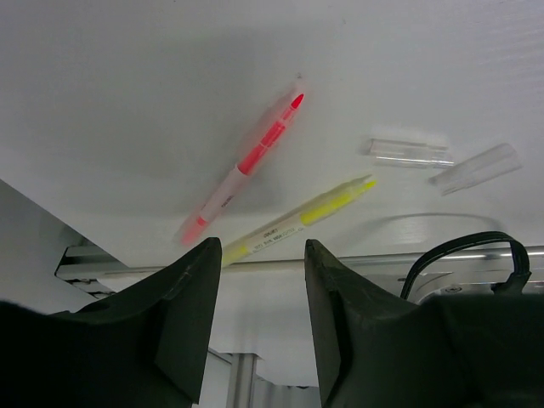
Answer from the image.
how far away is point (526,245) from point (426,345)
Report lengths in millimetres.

Roughly 204 mm in a straight line.

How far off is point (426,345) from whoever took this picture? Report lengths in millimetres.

Around 39 mm.

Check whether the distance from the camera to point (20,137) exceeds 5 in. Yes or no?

Yes

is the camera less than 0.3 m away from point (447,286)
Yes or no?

Yes

